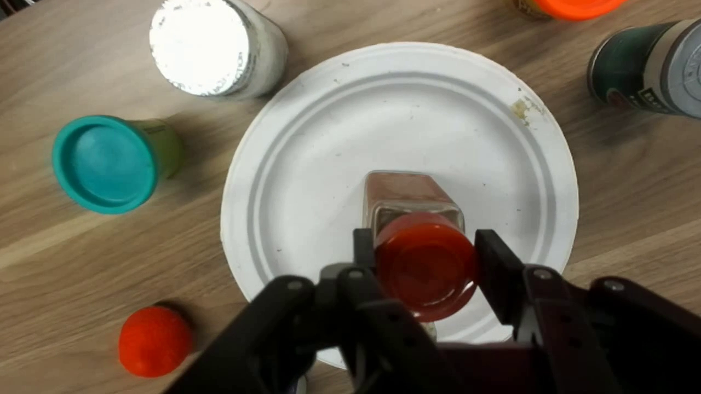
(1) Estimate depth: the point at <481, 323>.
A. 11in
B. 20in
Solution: A
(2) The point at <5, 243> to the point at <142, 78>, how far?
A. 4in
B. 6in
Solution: B
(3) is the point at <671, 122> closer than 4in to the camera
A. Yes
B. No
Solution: B
